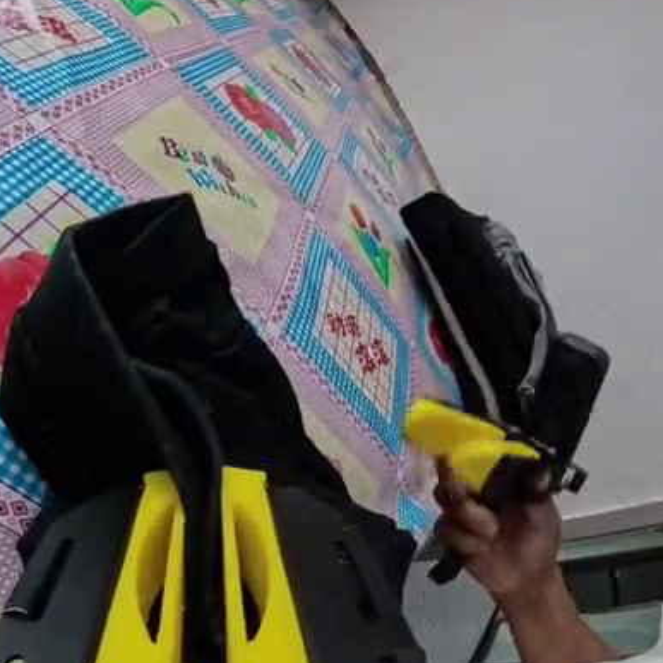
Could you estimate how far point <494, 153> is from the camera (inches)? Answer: 60.3 in
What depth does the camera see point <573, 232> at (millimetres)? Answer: 1445 mm
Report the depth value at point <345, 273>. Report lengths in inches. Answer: 29.2 in
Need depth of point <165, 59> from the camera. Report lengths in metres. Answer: 0.598 m
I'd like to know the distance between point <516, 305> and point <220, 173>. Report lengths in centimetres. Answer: 62.0 cm
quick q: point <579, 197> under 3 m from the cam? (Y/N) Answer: Y
